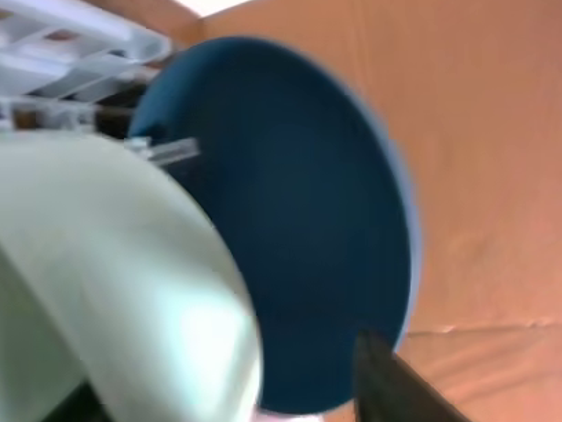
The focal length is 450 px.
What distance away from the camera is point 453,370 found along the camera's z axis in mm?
495

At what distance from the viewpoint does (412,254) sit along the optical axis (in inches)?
7.24

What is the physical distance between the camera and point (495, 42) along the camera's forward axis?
446 mm

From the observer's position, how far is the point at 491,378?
0.484m

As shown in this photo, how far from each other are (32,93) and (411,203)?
0.217m

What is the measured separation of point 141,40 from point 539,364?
47.9 centimetres

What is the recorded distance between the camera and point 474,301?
481 mm

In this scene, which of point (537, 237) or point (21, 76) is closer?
point (21, 76)

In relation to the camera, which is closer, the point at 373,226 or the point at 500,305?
the point at 373,226

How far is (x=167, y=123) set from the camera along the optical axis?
278 mm

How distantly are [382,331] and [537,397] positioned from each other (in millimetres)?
367

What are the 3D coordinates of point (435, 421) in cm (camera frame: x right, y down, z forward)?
(2.1, 2.9, 6.3)

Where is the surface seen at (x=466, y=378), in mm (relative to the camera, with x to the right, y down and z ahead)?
(198, 180, 491)

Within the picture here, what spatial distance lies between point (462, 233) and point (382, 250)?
30.1 cm

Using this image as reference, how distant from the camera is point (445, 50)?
460mm

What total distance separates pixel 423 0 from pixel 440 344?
1.184 ft

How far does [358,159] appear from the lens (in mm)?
213

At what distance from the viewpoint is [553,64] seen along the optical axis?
1.420ft

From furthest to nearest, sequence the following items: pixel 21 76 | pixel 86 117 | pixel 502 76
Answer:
pixel 502 76 → pixel 86 117 → pixel 21 76

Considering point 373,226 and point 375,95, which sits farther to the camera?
point 375,95

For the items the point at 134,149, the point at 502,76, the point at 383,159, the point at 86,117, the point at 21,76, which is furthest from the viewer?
the point at 502,76

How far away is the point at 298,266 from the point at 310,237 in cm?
1.9

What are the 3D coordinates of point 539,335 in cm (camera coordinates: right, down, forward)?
(25.9, 12.6, 46.6)
